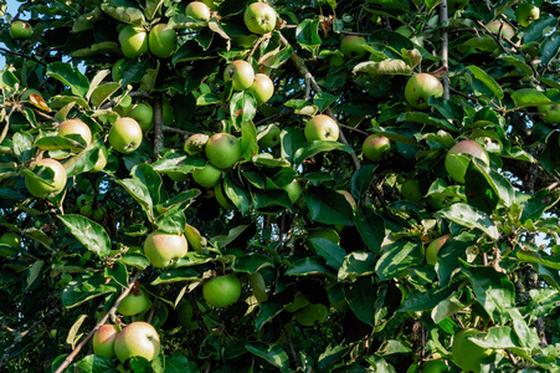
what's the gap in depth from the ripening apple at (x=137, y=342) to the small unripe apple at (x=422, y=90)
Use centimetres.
The depth gap between the ripening apple at (x=137, y=342) and the farther small unripe apple at (x=422, y=90) is 19 cm.
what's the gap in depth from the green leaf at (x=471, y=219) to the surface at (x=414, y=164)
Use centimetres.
The depth gap between the green leaf at (x=471, y=219) and the farther surface at (x=414, y=164) is 37 cm.
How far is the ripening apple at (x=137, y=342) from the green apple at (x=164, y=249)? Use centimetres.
The straight-line distance between the ripening apple at (x=137, y=342) and the green apple at (x=164, y=249) is 15 cm.
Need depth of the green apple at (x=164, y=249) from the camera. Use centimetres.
Relative to the camera, the green apple at (x=164, y=249) sits at a depth of 126 cm.
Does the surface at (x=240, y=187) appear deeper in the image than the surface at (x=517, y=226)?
Yep.
